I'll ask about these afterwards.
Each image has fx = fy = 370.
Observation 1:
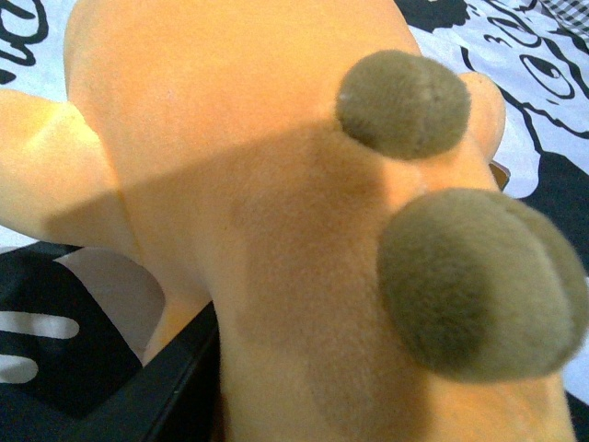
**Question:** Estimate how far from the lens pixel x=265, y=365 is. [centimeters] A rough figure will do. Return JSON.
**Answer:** {"value_cm": 6}

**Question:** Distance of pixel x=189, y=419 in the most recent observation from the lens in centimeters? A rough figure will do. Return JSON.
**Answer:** {"value_cm": 7}

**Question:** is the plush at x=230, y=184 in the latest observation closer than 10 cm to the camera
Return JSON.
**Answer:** {"value": true}

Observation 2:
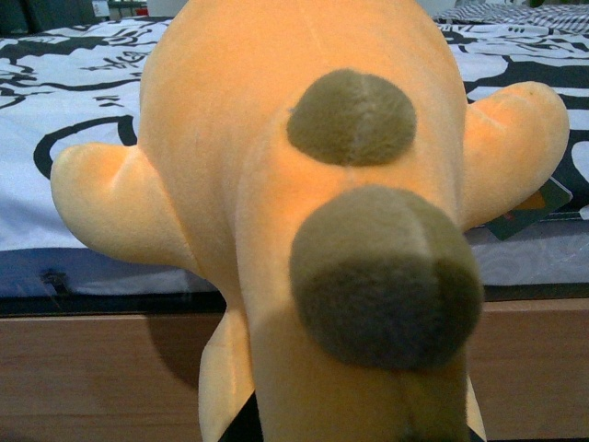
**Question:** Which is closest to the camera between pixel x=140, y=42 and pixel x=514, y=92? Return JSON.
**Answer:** {"value": "pixel x=514, y=92"}

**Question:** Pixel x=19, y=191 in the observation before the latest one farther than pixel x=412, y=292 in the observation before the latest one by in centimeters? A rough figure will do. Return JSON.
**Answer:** {"value_cm": 4}

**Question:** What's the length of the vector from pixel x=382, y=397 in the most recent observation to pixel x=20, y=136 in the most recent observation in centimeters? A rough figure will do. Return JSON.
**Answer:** {"value_cm": 27}

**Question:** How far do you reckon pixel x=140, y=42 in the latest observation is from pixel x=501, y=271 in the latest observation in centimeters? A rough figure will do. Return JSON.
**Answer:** {"value_cm": 74}

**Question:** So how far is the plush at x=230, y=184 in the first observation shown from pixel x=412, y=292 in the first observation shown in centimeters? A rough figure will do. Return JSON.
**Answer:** {"value_cm": 4}

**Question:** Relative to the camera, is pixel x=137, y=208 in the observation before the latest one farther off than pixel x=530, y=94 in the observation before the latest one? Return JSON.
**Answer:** {"value": false}

